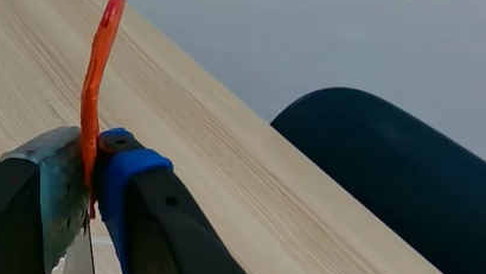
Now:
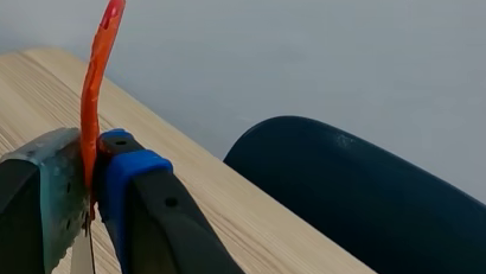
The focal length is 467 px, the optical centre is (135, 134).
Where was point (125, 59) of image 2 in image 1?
[170, 16]
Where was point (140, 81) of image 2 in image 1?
[181, 44]
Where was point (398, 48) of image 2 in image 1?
[454, 64]
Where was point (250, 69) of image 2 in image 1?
[297, 55]
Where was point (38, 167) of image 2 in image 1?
on the gripper
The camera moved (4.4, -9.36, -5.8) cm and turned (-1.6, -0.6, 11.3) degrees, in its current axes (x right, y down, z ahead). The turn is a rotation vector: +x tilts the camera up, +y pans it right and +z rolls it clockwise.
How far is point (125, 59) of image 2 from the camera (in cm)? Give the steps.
In image 1: (170, 16)
Lens distortion: small
Corrected for the turn = (170, 16) rotated by (1.6, 0.6, -11.3) degrees = (150, -3)
Disparity in y = -3 - 59 = -62 px
Pixels from centre = -3 - 134 = -137 px
Depth = (focal length * move down - pixels from centre * move ahead) / disparity = (467 * (-9.36) - (-137) * (-5.8)) / (-62) = (-4371.12 - 794.6) / (-62) = -5165.72 / (-62) = 83.3 cm
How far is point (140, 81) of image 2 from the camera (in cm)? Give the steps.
In image 1: (181, 44)
Lens distortion: small
Corrected for the turn = (181, 44) rotated by (1.6, 0.6, -11.3) degrees = (166, 23)
Disparity in y = 23 - 81 = -58 px
Pixels from centre = 23 - 134 = -111 px
Depth = (focal length * move down - pixels from centre * move ahead) / disparity = (467 * (-9.36) - (-111) * (-5.8)) / (-58) = (-4371.12 - 643.8) / (-58) = -5014.92 / (-58) = 86.5 cm
